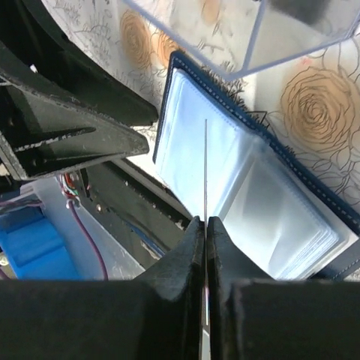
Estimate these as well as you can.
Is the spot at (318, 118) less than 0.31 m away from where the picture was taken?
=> Yep.
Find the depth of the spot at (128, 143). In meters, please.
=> Roughly 0.213 m.
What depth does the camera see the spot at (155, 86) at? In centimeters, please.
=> Roughly 23.5 cm.
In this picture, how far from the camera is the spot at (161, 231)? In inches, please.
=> Roughly 12.9 in.
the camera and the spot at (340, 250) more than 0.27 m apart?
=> Nope.
